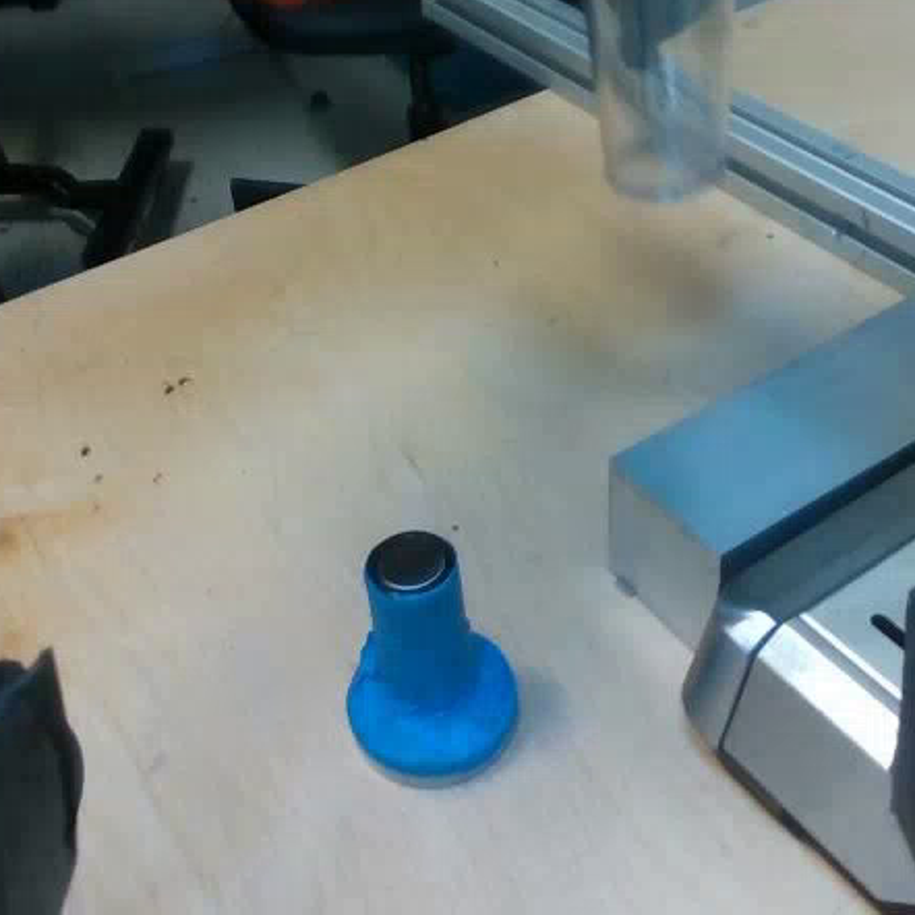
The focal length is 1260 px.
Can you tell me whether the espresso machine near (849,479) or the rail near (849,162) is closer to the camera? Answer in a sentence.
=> For the espresso machine near (849,479) versus the rail near (849,162), closer to the camera is the espresso machine.
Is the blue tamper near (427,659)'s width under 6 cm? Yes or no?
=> Yes
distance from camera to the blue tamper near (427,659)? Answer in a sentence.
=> From the lens, the blue tamper near (427,659) is about 34.6 cm away.
